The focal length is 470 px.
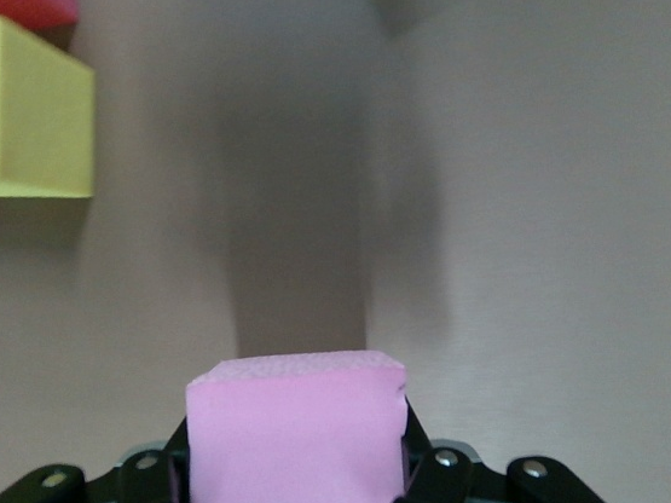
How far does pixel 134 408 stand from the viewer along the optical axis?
23.2cm

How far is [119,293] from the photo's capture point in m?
0.230

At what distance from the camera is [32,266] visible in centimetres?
23.5

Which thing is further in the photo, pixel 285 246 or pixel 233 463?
pixel 285 246

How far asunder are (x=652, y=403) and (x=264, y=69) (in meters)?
0.233

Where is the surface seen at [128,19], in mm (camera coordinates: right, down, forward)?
(-102, -115, 227)

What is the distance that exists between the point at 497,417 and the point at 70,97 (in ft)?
0.801

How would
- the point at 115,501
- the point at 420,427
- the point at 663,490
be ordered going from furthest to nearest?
the point at 663,490, the point at 420,427, the point at 115,501

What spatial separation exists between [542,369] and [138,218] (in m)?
0.202

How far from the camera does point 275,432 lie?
4.62 inches

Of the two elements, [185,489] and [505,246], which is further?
[505,246]

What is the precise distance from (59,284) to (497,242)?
0.702 ft

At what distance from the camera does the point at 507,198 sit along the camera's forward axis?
0.211m

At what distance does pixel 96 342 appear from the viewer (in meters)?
0.233

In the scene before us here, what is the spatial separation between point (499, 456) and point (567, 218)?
0.112 metres

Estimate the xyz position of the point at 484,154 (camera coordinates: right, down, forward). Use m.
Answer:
(0.068, -0.044, 0.211)

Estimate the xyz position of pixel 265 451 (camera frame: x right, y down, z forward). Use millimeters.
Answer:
(-17, 50, 117)

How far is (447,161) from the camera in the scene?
8.38 inches

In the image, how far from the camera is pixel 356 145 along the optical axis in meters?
0.217

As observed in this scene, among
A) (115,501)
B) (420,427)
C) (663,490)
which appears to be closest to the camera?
(115,501)

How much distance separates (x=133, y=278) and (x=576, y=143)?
21.7 centimetres

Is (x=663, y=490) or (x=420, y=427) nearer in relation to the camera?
(x=420, y=427)

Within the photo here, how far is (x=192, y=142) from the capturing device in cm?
22.4
